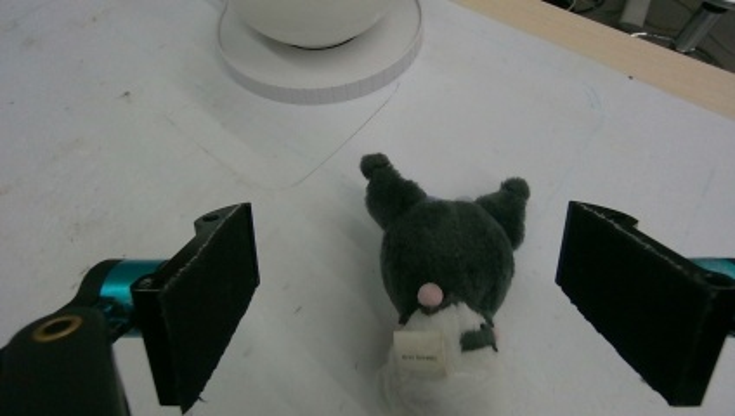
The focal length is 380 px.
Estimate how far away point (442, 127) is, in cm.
25.9
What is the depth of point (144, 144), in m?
0.260
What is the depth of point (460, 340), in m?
0.139
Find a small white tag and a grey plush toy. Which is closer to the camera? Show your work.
Small white tag: at (416, 344), depth ≈ 13.2 cm
Grey plush toy: at (453, 240), depth ≈ 15.9 cm
Compare the depths: 13.2 < 15.9
Answer: small white tag
